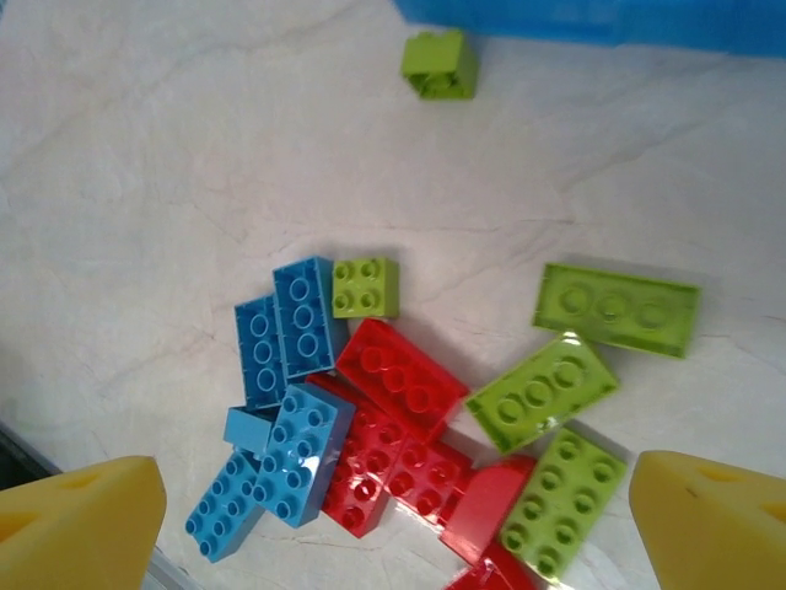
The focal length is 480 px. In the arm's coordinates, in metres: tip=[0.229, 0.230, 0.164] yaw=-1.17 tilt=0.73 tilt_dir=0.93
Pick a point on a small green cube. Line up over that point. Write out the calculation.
Small green cube: at (441, 63)
Spot straight below the gripper: (521, 417)
Error right in the picture ≈ -0.026 m
Error up in the picture ≈ 0.173 m
Picture right, in the arm's axes = (cos(yaw), sin(yaw)) = (cos(-1.17), sin(-1.17)) = (0.390, -0.921)
Picture up, in the arm's axes = (-sin(yaw), cos(yaw)) = (0.921, 0.390)
Move = error right × picture right + error up × picture up = -0.026 × (0.390, -0.921) + 0.173 × (0.921, 0.390) = (0.149, 0.091) m
New position = tip + move = (0.229, 0.230) + (0.149, 0.091) = (0.378, 0.321) m
Length of the move = √(0.149² + 0.091²) = 0.175 m
Already lined up (within 0.02 m)? 0.175 ≥ 0.02, so no
